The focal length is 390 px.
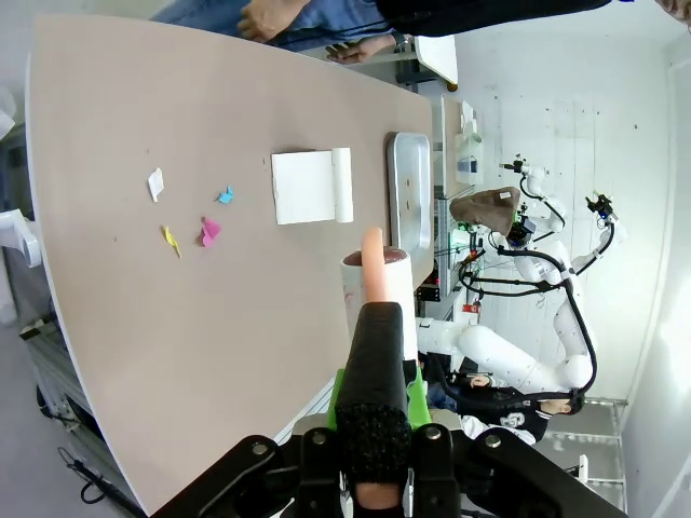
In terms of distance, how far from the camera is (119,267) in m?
0.341

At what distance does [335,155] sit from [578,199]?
3.533 meters

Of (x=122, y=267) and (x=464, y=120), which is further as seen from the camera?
(x=464, y=120)

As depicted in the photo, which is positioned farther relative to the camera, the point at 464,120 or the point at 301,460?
the point at 464,120

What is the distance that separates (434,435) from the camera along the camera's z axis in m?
0.099

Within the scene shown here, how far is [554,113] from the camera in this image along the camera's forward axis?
311.1 centimetres

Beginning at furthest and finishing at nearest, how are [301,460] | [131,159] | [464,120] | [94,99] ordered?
[464,120], [131,159], [94,99], [301,460]

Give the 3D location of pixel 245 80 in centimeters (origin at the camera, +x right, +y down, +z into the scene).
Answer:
(-13.3, -24.5, 47.0)

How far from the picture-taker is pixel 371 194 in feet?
2.789

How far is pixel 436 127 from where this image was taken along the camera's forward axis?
6.700 feet

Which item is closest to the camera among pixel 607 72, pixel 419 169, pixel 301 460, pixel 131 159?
pixel 301 460

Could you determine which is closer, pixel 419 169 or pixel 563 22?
pixel 419 169

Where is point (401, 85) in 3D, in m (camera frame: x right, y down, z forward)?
(0.519, -1.694, 3.430)

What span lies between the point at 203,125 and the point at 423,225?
87.5 centimetres

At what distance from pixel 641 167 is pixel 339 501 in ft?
13.251

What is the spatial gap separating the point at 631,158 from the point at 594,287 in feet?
4.381

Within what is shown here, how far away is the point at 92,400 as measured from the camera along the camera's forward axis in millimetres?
313

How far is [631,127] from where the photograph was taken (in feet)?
9.170

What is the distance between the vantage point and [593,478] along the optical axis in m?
2.735

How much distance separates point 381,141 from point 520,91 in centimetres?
310.3

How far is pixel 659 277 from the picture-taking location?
302.8 centimetres

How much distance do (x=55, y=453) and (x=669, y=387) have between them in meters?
4.136

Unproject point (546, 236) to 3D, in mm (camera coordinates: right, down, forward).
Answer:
(693, -97, 1235)
